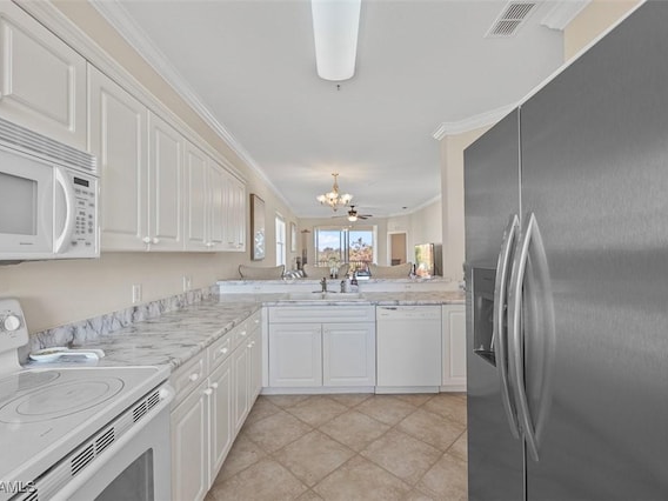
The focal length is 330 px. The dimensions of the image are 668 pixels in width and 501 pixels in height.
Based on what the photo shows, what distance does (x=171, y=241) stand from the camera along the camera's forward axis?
6.49 feet

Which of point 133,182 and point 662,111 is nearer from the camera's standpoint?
point 662,111

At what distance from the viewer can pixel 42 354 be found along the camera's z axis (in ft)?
4.13

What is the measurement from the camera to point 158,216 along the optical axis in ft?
5.98

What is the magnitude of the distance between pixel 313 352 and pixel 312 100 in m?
2.30

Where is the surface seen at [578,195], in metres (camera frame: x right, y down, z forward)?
(0.53, -0.12, 0.73)

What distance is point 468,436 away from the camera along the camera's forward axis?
1.43m

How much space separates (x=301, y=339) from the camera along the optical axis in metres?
3.03

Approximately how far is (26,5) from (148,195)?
2.80 feet

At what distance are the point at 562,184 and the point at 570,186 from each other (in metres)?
0.03

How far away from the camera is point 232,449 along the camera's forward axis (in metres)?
2.21

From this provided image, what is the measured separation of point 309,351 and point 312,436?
79 cm

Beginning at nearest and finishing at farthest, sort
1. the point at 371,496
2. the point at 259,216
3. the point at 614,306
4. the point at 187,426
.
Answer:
the point at 614,306 → the point at 187,426 → the point at 371,496 → the point at 259,216

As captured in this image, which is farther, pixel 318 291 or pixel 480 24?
pixel 318 291

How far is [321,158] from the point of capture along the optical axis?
479cm

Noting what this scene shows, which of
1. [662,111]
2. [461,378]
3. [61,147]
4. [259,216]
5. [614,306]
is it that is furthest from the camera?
[259,216]

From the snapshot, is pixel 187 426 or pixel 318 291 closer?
pixel 187 426

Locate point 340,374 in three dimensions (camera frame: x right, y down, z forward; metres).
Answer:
(0.06, 1.15, 3.05)

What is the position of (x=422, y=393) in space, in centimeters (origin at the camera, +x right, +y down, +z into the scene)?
(84, 135, 311)

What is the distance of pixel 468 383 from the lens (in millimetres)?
1405

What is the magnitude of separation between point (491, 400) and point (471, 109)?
2.91m

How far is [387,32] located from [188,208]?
173 centimetres

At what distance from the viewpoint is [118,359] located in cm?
131
